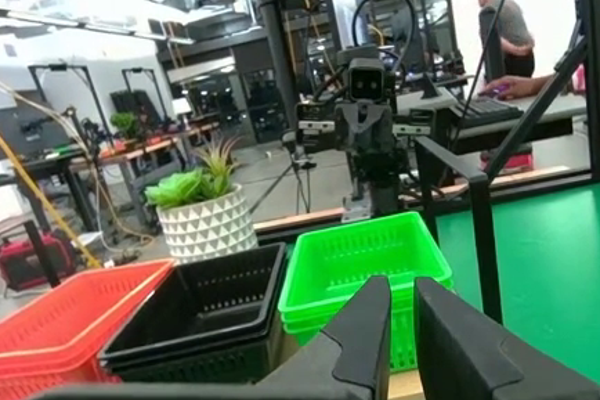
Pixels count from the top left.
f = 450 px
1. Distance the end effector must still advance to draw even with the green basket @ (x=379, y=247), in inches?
roughly 11.8 inches
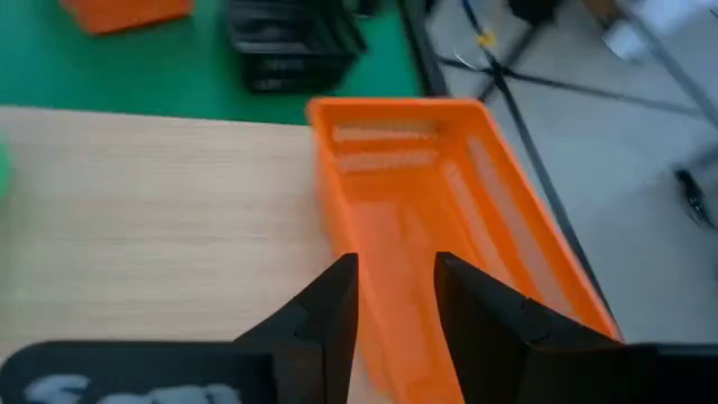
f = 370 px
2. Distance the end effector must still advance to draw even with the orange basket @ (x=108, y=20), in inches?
roughly 8.9 inches
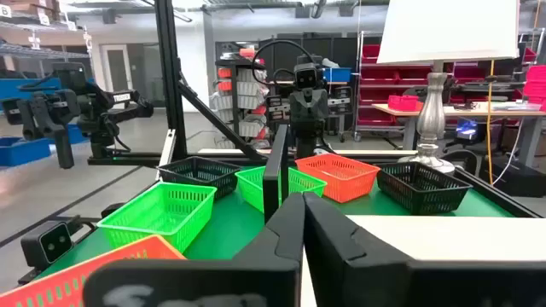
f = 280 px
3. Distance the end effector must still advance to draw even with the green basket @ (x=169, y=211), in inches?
roughly 13.1 inches
